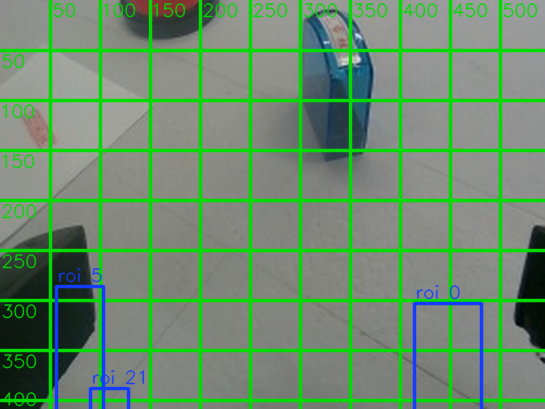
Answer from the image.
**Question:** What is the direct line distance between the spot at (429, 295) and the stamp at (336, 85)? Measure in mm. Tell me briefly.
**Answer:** It's about 97 mm.

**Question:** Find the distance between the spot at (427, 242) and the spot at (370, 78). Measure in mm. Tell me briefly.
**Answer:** Best guess: 77 mm.

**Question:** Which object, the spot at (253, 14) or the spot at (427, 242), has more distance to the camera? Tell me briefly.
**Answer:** The spot at (253, 14) is farther.

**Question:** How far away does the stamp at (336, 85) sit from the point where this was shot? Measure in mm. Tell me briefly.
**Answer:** 185 mm from the camera.

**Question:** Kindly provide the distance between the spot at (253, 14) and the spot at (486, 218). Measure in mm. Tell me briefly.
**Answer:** That's roughly 204 mm.

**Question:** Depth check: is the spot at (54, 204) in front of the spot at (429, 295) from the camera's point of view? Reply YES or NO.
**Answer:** NO.

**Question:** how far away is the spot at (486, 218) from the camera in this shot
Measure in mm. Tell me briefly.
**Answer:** Maybe 200 mm.

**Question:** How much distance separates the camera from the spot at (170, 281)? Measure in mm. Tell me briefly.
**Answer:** Looks like 194 mm.

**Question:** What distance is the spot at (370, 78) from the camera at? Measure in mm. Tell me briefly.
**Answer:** The camera is 185 mm from the spot at (370, 78).

